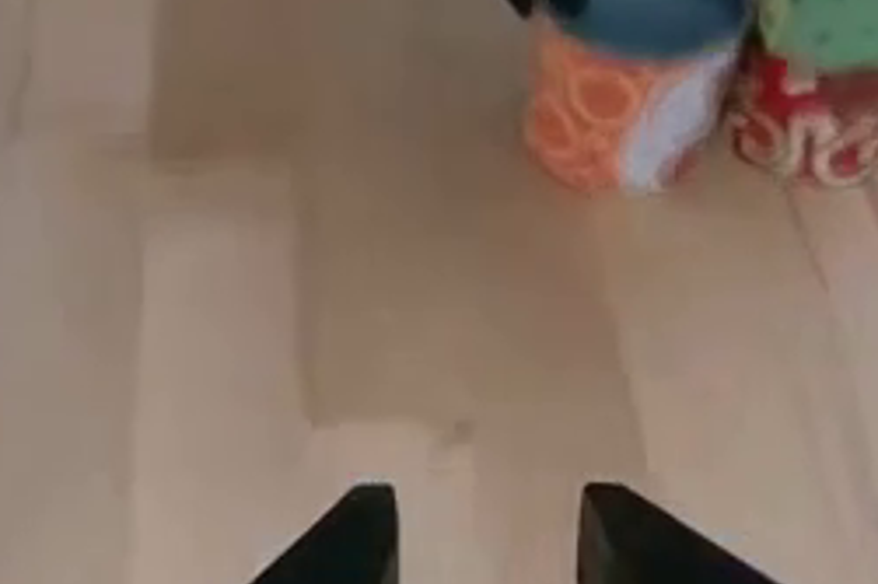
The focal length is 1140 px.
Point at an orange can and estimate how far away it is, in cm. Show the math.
Location: (634, 57)
Opposite edges: (540, 36), (721, 90)
Span in the image = sqrt((721 - 540)^2 + (90 - 36)^2) = 189 px
Physical span: about 5.8 cm
Depth = focal length * physical span / span in the image = 1140 * 5.8 / 189 = 35.0 cm
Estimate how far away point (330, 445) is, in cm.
31.4
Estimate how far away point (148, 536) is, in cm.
29.8
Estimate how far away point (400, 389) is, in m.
0.325
